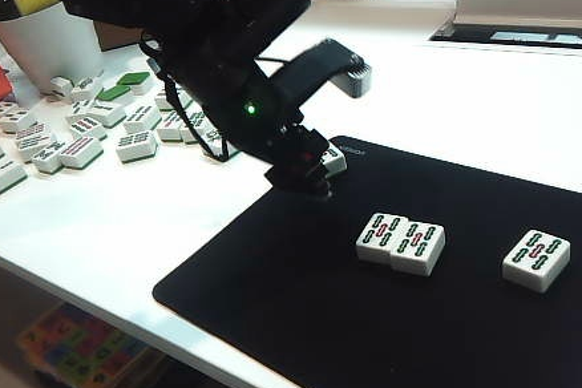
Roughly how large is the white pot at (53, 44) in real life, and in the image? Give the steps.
True size ~ 12.9 cm
Edges: (13, 59), (95, 34)
Apparent size = sqrt((95 - 13)**2 + (59 - 34)**2) = 86 px
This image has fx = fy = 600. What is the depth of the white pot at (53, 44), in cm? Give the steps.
Distance = focal length * true size / apparent size = 600 * 12.9 / 86 = 90.0 cm
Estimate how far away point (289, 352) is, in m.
0.46
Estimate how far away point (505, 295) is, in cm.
46.2
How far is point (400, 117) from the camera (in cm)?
70.8
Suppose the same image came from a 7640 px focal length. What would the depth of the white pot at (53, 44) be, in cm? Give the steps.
Distance = focal length * true size / apparent size = 7640 * 12.9 / 86 = 1146.0 cm
